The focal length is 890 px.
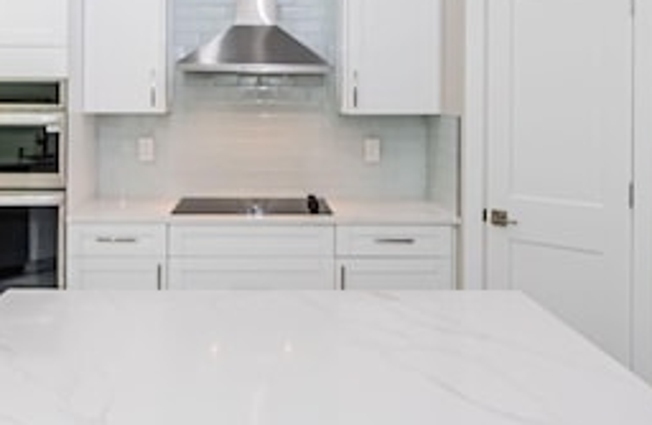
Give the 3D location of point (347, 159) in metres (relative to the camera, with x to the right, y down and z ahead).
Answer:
(0.11, -0.28, 4.69)

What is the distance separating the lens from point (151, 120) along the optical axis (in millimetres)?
4583

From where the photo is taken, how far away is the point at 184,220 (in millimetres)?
3937

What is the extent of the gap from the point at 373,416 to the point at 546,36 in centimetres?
263

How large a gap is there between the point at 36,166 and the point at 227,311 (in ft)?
6.71

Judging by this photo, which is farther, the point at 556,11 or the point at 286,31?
the point at 286,31

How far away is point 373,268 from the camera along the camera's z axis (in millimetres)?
4025

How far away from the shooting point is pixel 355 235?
4007 millimetres

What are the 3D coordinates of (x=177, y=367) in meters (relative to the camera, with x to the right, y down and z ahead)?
(-0.27, 0.28, 1.63)

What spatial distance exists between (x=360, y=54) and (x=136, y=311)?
242 centimetres

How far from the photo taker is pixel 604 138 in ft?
11.5

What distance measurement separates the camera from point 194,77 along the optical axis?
15.1ft

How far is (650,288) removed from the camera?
340 cm

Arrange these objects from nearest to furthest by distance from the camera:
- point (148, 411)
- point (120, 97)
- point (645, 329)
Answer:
1. point (148, 411)
2. point (645, 329)
3. point (120, 97)

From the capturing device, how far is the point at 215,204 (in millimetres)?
4335

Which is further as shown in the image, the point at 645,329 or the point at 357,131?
the point at 357,131

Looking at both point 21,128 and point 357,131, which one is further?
point 357,131

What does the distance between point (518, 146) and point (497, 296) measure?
1.58 m

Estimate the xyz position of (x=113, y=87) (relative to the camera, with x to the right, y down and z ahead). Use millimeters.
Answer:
(-1015, -595, 4180)

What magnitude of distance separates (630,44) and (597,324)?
1090mm

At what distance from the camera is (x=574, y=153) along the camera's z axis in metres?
3.61

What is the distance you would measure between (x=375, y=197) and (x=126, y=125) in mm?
1355

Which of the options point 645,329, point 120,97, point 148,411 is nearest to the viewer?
point 148,411
